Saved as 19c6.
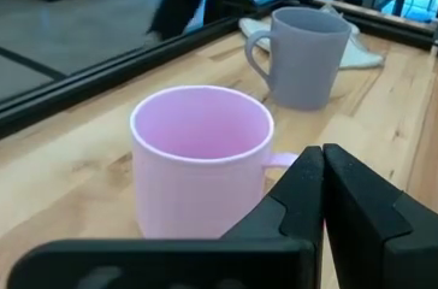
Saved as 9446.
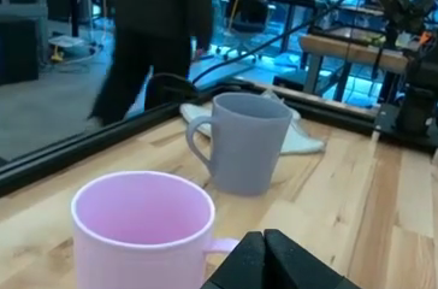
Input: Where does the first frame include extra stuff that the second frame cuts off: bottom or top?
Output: bottom
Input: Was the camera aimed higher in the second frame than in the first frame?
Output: yes
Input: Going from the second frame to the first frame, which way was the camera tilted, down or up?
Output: down
